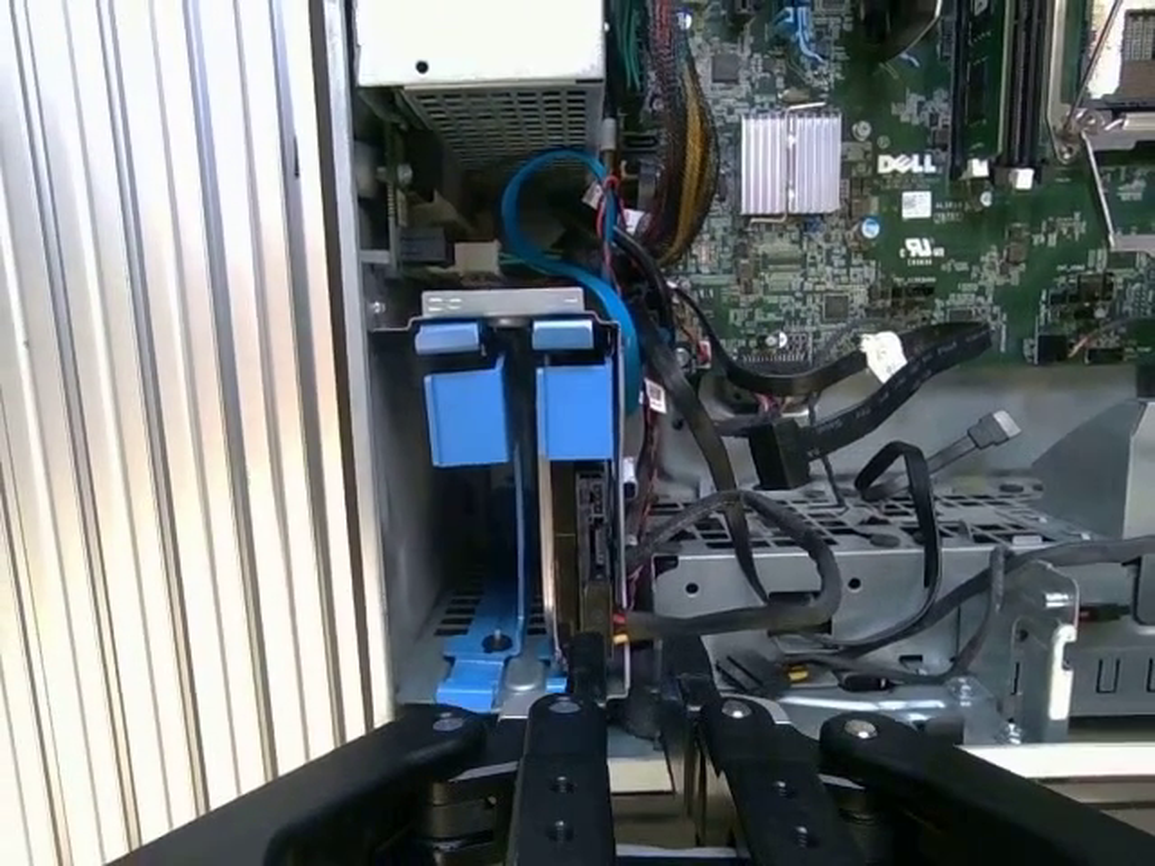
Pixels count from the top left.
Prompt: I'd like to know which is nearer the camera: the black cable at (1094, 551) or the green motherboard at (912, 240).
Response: The black cable.

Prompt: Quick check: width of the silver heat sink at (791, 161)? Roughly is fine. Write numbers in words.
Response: Forty-three millimetres.

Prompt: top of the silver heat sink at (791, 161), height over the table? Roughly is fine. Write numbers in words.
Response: Twenty-two millimetres.

